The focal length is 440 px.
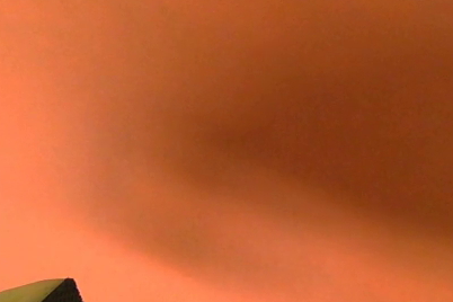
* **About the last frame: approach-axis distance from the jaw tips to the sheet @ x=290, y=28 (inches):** 1.6
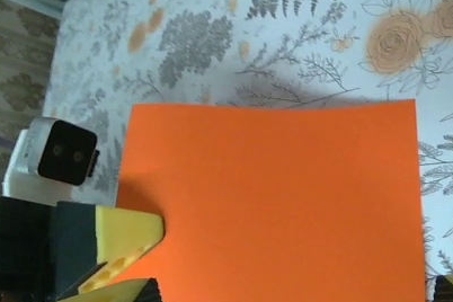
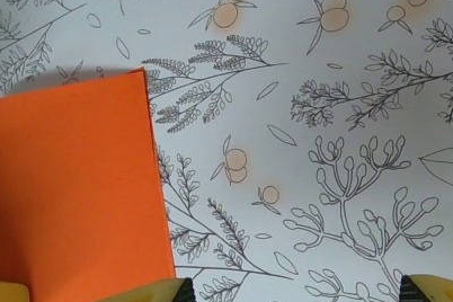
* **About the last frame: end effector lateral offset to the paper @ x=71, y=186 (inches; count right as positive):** -3.9
